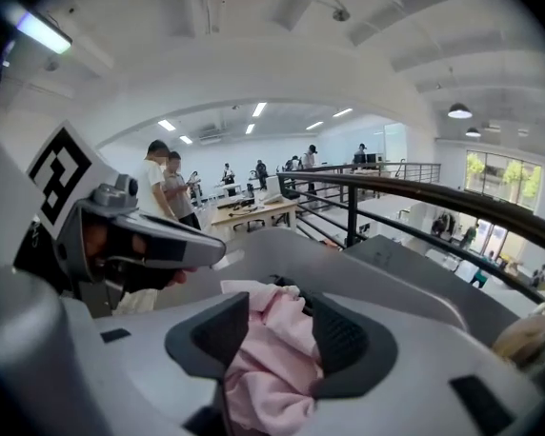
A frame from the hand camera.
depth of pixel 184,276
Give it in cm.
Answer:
It's roughly 13.7 cm from the lens.
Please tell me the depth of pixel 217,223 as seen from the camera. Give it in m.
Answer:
The depth is 1.185 m.
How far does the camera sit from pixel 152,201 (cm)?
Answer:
Around 98.6 cm.
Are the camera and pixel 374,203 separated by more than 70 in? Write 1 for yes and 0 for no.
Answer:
1
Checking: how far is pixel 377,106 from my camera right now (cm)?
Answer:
That's 219.8 cm.
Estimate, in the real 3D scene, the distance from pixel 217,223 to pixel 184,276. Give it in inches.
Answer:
Approximately 43.8 in.
